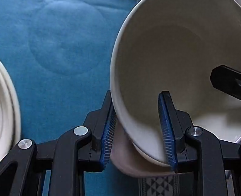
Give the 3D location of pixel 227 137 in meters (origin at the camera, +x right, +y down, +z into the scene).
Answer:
(0.070, 0.031, 0.111)

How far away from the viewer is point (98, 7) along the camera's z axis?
290mm

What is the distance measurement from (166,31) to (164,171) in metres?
0.158

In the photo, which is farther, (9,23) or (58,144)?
(9,23)

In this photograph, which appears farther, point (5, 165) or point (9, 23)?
point (9, 23)

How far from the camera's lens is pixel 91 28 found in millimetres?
281

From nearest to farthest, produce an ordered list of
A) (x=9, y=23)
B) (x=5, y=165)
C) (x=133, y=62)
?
(x=5, y=165)
(x=133, y=62)
(x=9, y=23)

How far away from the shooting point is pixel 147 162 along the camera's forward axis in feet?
0.669

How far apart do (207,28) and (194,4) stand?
25 millimetres

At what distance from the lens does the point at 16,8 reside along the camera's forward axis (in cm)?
24.8

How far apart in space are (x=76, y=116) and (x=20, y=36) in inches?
5.77

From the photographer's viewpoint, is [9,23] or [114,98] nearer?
[114,98]

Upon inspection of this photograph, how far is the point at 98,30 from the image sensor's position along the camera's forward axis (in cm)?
28.5

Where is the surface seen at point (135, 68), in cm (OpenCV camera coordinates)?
(1.0, -2.0, 12.7)

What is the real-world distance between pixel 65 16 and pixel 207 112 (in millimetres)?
252

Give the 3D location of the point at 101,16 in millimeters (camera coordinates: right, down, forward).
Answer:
(-34, -134, 289)

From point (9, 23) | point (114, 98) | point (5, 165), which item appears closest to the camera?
point (5, 165)

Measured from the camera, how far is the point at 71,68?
0.867 feet

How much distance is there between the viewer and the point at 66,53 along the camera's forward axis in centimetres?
26.5

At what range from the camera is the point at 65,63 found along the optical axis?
263 millimetres

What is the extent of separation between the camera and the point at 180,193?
27.5 centimetres

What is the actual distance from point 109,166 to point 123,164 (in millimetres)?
69

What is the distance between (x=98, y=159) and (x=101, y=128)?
17mm
